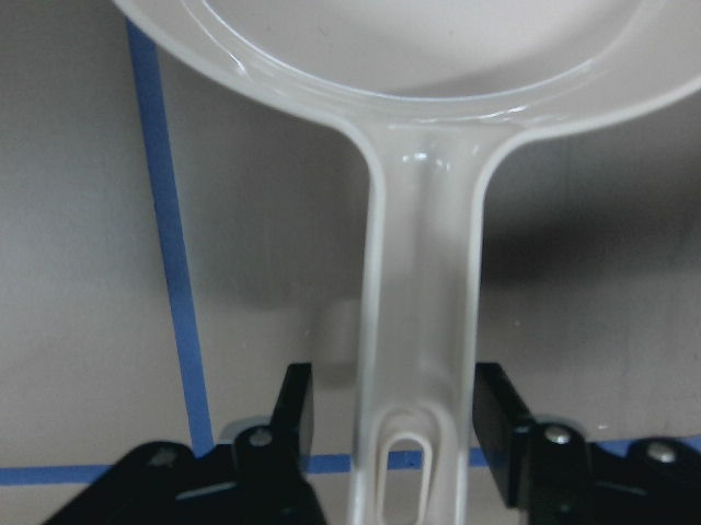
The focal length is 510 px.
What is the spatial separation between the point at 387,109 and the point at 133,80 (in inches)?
4.01

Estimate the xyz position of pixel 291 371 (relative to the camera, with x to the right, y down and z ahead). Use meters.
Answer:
(-0.017, 0.030, 0.137)

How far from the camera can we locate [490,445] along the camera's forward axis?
129mm

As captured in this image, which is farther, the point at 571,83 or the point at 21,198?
the point at 21,198

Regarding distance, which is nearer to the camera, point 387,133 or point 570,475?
point 570,475

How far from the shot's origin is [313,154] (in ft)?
0.654

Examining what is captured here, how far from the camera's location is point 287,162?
0.200 meters

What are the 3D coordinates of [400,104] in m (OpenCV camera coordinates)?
(0.015, -0.053, 0.171)

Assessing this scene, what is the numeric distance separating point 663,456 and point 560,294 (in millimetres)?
123

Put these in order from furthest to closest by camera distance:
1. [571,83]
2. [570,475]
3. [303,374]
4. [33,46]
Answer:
[33,46] → [571,83] → [303,374] → [570,475]

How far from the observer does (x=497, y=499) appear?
22.6 centimetres

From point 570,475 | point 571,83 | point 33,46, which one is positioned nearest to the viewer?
point 570,475

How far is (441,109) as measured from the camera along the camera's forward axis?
0.168m

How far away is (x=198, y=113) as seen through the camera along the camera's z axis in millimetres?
196

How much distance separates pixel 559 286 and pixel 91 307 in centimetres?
19.5

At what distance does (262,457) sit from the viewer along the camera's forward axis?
0.099 meters

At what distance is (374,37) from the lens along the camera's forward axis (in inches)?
6.69

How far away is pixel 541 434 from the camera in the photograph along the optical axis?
0.104 meters

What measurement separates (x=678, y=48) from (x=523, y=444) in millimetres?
123

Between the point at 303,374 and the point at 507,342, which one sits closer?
the point at 303,374

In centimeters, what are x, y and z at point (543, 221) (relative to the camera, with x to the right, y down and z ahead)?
(7.7, -1.6, 20.6)

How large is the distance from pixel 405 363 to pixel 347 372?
0.233 ft

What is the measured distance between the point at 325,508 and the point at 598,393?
0.428 ft
